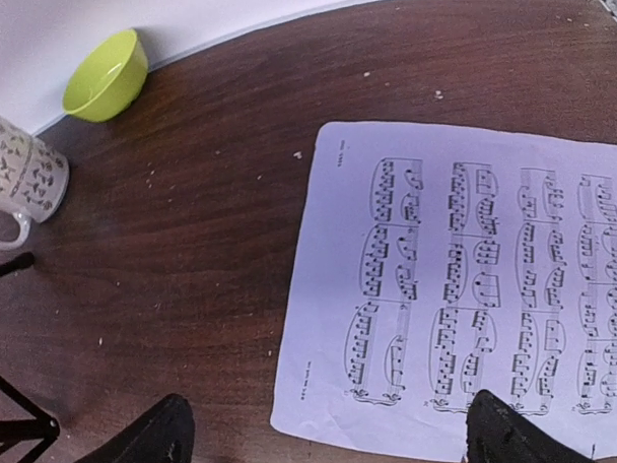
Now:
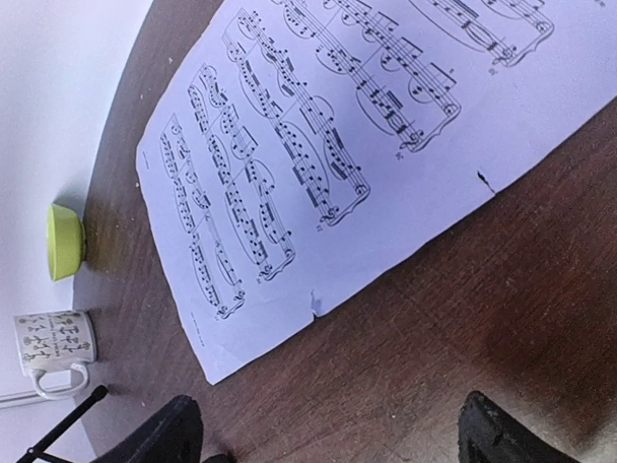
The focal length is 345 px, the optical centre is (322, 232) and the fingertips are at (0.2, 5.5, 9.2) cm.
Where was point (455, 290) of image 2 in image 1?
out of view
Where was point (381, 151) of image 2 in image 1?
[568, 398]
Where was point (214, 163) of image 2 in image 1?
[447, 272]
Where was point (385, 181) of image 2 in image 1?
[557, 415]
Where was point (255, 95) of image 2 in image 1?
[523, 267]
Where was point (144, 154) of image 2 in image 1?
[342, 145]
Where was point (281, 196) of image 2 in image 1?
[492, 362]
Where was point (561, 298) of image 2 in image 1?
out of view
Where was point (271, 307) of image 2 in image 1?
[422, 428]
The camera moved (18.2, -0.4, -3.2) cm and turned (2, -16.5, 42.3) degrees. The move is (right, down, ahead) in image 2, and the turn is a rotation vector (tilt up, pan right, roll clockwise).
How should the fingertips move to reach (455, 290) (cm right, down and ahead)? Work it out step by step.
Same point in image 1: out of view, so can't triangulate
Depth by eye ≈ 11.2 cm
Right of the camera ≈ 4.6 cm
Down from the camera ≈ 2.0 cm
From the fingertips = (right, down, depth) - fingertips = (4.6, 2.0, 11.2) - (0.2, 5.5, 9.2) = (4.4, -3.5, 2.0) cm
Is that point where the fingertips would close? no
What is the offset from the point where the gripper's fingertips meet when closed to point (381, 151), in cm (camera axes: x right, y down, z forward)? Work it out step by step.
Same point in image 1: (568, 398)
Lens distortion: too large to triangulate
Depth by eye ≈ 12.7 cm
Right of the camera = (x - centre x) * depth / focal length = (381 - 322) * 12.7 / 345 = 2.2 cm
Down from the camera = (y - centre y) * depth / focal length = (151 - 232) * 12.7 / 345 = -3.0 cm
From the fingertips = (right, down, depth) - fingertips = (2.2, -3.0, 12.7) - (0.2, 5.5, 9.2) = (2.0, -8.5, 3.5) cm
Is that point where the fingertips would close? no
